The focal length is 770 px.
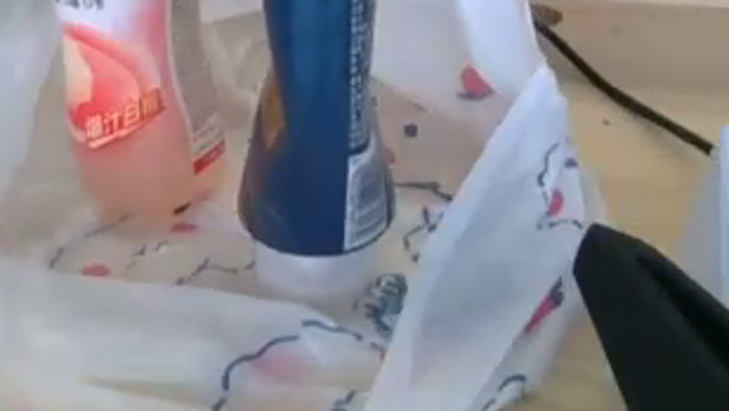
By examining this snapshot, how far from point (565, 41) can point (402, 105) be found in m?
0.158

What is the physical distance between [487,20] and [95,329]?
0.695ft

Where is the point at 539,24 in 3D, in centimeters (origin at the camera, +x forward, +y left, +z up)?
(52.8, -10.6, 11.1)

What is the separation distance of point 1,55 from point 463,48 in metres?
0.198

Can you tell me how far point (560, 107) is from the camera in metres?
0.319

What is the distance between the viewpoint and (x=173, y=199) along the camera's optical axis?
0.337 metres

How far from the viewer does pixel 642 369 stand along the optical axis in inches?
4.37

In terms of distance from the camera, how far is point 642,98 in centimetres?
46.1

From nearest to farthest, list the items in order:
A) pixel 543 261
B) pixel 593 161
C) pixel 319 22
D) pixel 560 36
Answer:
1. pixel 319 22
2. pixel 543 261
3. pixel 593 161
4. pixel 560 36

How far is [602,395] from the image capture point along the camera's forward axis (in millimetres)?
266

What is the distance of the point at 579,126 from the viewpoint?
0.430 meters

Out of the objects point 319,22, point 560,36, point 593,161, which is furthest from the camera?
point 560,36

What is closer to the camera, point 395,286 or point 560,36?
point 395,286

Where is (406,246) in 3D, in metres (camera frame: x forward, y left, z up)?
(0.326, -0.016, -0.017)

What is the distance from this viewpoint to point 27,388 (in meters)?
0.222

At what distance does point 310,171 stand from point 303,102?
0.025 meters

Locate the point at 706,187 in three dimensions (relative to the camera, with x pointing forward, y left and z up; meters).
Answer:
(0.277, -0.109, 0.004)

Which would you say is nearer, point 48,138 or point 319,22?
point 319,22

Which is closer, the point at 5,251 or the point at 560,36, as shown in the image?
the point at 5,251

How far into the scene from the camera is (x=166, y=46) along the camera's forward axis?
303 mm

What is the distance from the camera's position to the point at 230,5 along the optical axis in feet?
1.338

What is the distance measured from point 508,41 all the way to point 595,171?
0.085 m

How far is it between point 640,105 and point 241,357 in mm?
273
